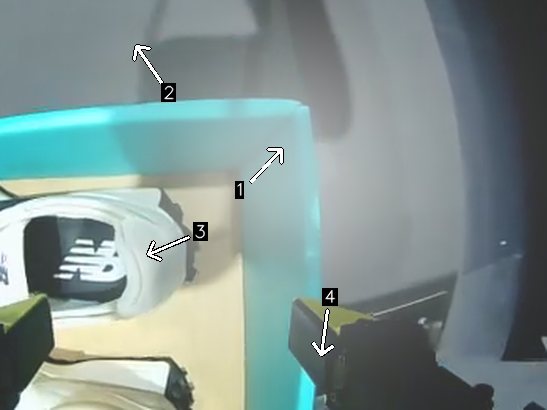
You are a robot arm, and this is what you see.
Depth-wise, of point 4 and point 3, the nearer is point 4.
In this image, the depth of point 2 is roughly 250 mm.
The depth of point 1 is 169 mm.
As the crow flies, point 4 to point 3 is 90 mm.
